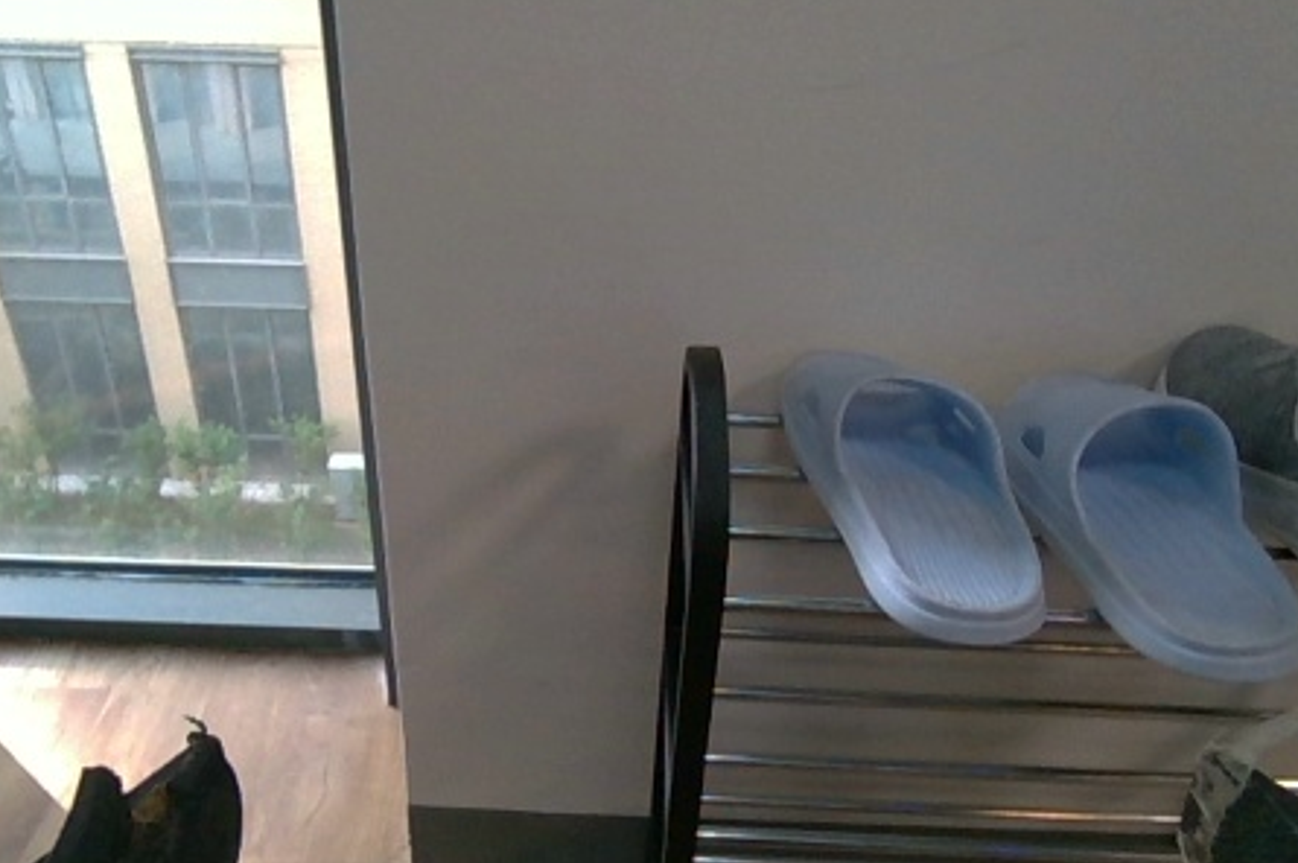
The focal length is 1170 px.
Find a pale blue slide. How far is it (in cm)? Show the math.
Location: (899, 453)
Opposite edges: (835, 523), (1004, 467)
Span in pixels = √((1004 - 835)² + (523 - 467)²) = 178 px
Actual span ≈ 8.5 cm
Distance from the camera = focal length × actual span / span in pixels = 1170 × 8.5 / 178 = 55.9 cm
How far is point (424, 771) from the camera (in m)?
0.862
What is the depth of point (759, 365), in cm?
63.5
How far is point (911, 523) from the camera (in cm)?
52.0
